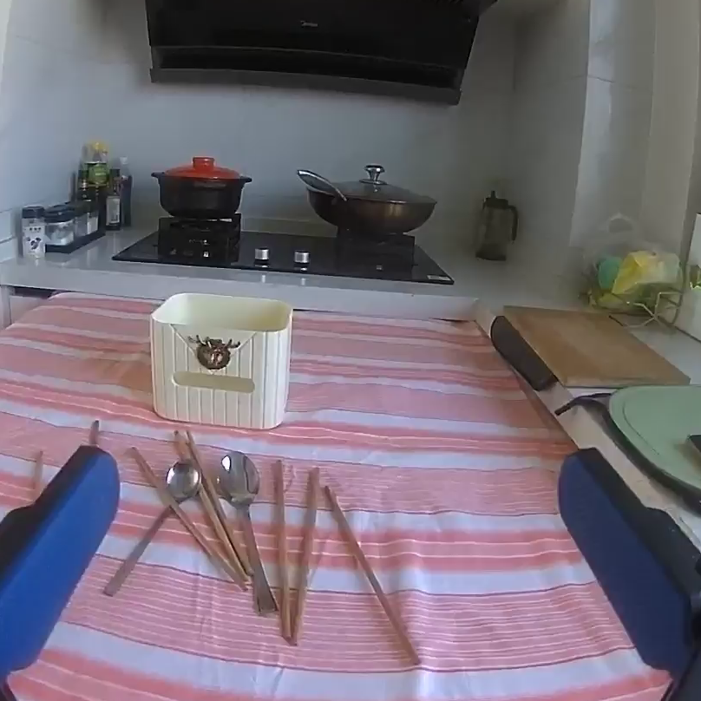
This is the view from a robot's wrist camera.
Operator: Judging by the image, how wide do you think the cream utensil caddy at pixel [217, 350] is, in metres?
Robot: Roughly 0.159 metres
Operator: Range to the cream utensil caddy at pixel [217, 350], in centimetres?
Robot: Roughly 58.2 centimetres
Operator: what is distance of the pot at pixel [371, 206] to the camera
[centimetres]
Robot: Roughly 117.5 centimetres
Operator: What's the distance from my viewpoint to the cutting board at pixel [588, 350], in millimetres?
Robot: Roughly 740 millimetres
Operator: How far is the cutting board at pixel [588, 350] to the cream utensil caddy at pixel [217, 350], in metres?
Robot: Roughly 0.538 metres
